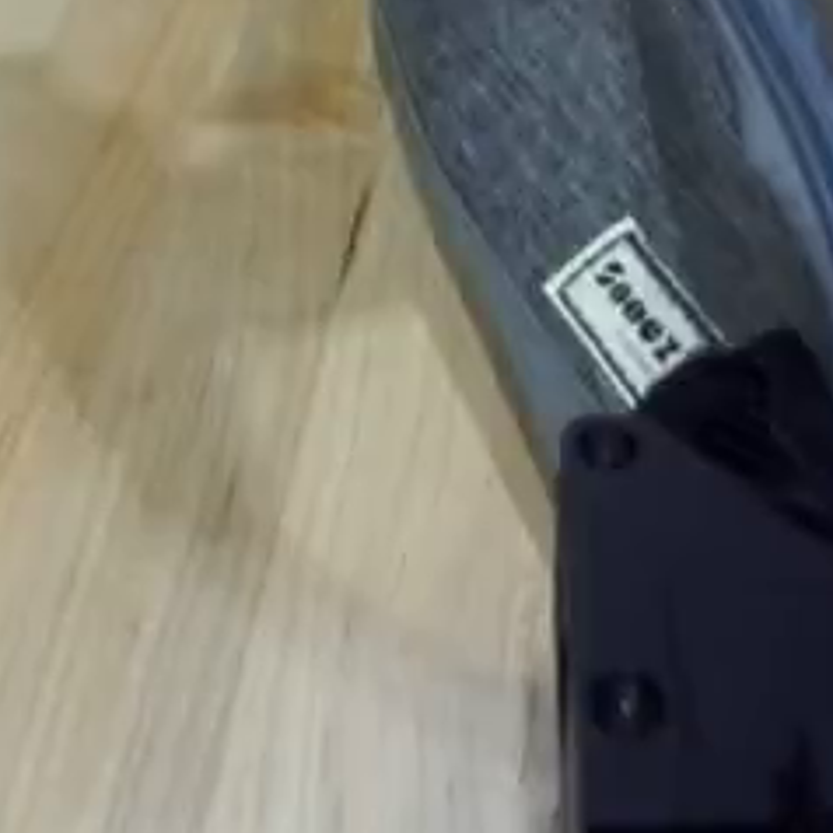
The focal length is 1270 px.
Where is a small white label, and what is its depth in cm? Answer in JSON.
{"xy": [638, 306], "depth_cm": 22.3}
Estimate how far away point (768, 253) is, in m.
0.197
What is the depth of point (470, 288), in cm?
25.1
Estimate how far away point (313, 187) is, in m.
0.299
